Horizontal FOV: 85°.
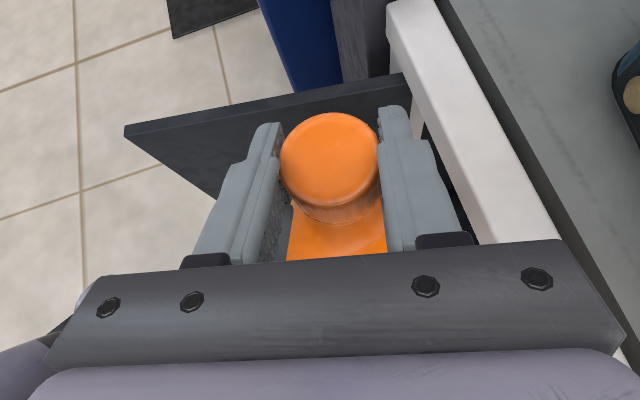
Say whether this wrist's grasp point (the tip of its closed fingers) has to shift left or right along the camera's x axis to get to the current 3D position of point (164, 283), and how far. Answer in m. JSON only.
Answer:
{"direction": "left", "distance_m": 0.038}

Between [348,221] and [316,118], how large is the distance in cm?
4.2

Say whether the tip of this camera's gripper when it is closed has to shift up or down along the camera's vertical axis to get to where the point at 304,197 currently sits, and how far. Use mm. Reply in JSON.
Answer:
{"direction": "down", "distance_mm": 23}

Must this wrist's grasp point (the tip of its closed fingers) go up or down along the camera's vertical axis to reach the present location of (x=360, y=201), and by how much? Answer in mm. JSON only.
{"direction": "down", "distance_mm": 25}

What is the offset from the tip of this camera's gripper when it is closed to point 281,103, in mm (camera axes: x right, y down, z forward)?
(-47, -79, 226)

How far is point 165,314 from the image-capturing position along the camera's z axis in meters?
0.066

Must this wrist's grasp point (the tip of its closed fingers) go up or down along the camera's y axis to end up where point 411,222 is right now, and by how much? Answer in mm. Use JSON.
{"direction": "down", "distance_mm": 30}

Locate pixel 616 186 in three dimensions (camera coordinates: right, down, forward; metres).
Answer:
(0.214, -0.010, 0.254)

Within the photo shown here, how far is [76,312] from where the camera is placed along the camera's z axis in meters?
0.070

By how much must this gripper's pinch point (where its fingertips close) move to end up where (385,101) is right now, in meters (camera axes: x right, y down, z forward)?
(0.066, -0.084, 0.234)

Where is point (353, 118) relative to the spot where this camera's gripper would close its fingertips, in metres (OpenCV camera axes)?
(0.007, -0.006, -0.022)

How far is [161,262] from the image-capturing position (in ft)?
3.659

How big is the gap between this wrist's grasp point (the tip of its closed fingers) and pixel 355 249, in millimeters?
55

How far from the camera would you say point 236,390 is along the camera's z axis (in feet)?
0.169

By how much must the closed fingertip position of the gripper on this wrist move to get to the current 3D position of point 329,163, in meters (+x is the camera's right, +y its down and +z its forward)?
(-0.002, 0.011, -0.025)

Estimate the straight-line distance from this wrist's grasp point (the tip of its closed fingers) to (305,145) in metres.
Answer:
0.024

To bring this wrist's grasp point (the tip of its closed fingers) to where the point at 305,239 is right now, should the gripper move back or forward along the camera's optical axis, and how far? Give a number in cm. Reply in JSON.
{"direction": "forward", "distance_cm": 2.0}

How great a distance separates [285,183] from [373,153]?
33 mm

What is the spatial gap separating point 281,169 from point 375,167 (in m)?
0.034

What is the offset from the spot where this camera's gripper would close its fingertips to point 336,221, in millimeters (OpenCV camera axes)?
(1, 33, -14)
